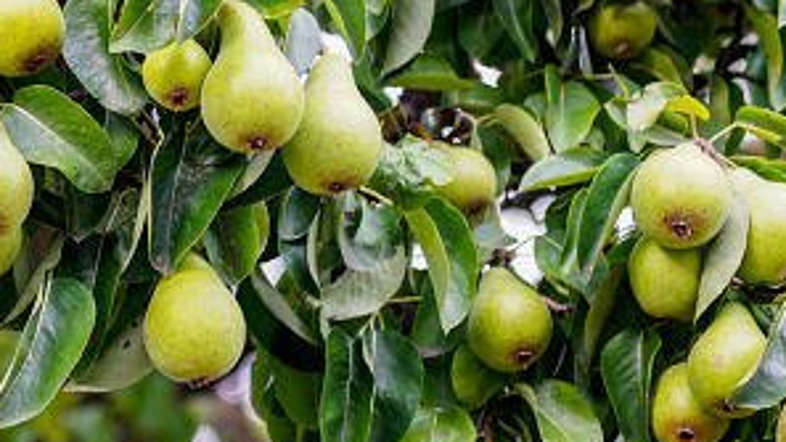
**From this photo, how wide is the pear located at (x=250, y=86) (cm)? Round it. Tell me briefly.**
Around 5 cm, I'd say.

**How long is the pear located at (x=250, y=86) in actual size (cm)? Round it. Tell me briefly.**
Best guess, 8 cm.

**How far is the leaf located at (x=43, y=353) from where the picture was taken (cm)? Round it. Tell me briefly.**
Maybe 114 cm.

